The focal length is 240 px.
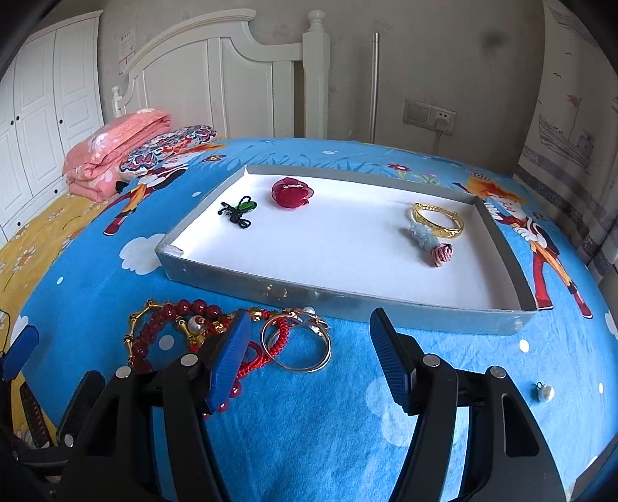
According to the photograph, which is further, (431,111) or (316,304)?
(431,111)

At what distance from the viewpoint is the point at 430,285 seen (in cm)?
17.3

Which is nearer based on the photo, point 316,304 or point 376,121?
point 316,304

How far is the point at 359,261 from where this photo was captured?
19.3 cm

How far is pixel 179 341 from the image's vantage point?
0.138 meters

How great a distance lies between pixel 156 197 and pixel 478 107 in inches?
35.54

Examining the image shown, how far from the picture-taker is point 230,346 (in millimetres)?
87

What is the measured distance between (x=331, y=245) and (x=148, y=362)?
170 mm

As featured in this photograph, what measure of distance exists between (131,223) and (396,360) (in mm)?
329

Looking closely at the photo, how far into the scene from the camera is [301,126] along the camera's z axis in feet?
2.568

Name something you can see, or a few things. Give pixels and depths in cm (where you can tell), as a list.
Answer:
- blue cartoon-print bedsheet (309, 425): 10.3 cm
- red fabric flower (292, 193): 24.0 cm
- gold bangle (438, 222)
- single pearl earring (544, 392)
- shallow grey tray (347, 299): 13.6 cm
- silver bangle (305, 348)

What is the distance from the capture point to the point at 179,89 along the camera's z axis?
2.671 ft

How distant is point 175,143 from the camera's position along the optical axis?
59.7 cm

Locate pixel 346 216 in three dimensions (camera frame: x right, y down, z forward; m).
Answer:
(0.036, -0.040, 0.240)

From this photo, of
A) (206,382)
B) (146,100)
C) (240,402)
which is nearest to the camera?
(206,382)

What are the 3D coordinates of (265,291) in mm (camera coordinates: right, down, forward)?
(-29, 23, 149)

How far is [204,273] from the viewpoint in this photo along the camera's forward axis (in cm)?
15.3

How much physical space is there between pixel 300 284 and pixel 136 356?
115 millimetres
